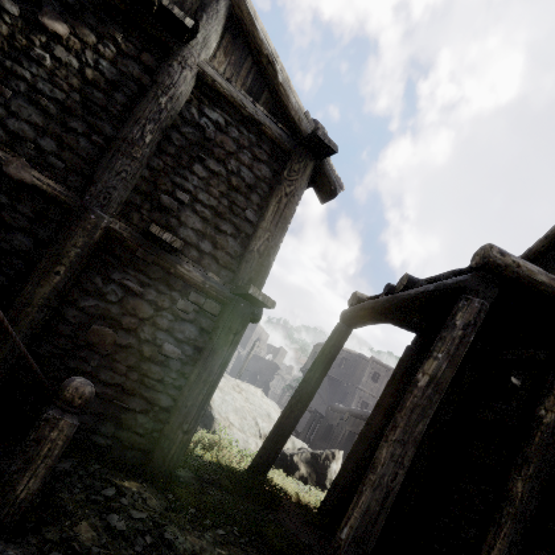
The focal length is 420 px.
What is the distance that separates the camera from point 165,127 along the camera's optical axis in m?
6.43

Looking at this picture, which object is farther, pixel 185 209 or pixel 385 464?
pixel 185 209

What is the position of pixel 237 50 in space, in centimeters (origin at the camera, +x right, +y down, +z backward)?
(-66, -369, -726)

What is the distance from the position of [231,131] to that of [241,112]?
356 mm

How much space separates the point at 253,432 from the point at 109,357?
32.3 feet

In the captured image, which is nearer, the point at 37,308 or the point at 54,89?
the point at 37,308

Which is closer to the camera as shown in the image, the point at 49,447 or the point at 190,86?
the point at 49,447

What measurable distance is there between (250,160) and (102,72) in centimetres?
240

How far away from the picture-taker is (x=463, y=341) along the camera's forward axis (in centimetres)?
569

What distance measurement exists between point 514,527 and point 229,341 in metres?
4.66

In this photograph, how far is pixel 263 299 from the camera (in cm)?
625

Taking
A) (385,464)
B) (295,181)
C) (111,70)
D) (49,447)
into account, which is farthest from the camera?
(295,181)

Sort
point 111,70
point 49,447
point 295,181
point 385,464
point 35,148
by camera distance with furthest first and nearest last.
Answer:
point 295,181 → point 111,70 → point 35,148 → point 385,464 → point 49,447

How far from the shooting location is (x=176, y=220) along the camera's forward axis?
6435 millimetres

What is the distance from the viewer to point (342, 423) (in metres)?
20.0

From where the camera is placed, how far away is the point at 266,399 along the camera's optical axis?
1743 centimetres

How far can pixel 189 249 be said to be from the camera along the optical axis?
6501 millimetres

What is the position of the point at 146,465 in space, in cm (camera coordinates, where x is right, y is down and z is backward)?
(-189, 272, -596)

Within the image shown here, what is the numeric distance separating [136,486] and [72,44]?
5.96 metres

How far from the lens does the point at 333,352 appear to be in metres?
9.95

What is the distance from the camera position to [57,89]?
5.88 m

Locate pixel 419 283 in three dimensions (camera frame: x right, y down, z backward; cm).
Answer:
(267, 13, -790)

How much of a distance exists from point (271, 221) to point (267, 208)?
26 centimetres
